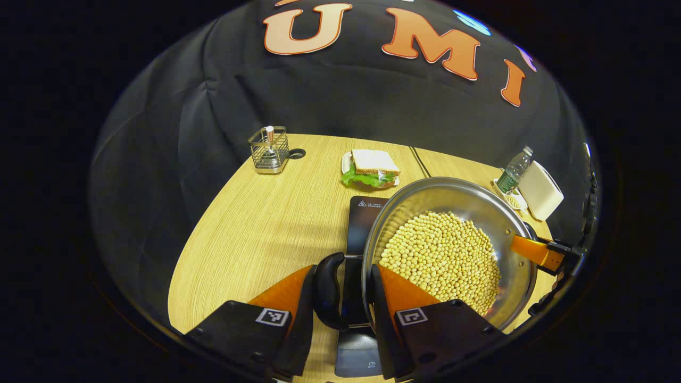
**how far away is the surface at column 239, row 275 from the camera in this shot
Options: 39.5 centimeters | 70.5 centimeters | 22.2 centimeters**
22.2 centimeters

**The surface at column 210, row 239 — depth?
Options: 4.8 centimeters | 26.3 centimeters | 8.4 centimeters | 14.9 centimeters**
26.3 centimeters

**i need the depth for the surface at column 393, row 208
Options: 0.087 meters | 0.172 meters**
0.172 meters

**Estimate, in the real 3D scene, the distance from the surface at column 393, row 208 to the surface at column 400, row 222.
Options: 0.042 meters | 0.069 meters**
0.042 meters

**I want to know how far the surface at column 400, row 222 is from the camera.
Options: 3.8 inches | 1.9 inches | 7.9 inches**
7.9 inches

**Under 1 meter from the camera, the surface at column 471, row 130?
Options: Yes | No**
Yes

